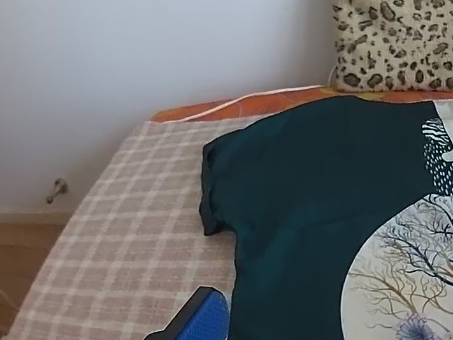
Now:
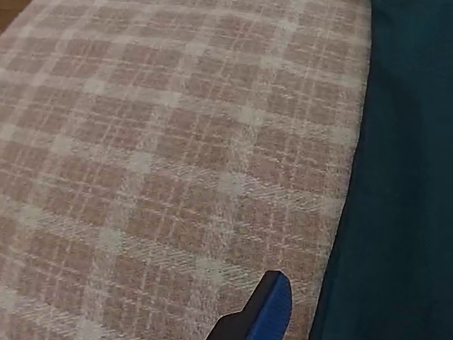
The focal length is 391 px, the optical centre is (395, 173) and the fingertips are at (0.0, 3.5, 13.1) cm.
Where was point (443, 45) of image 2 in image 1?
[293, 278]
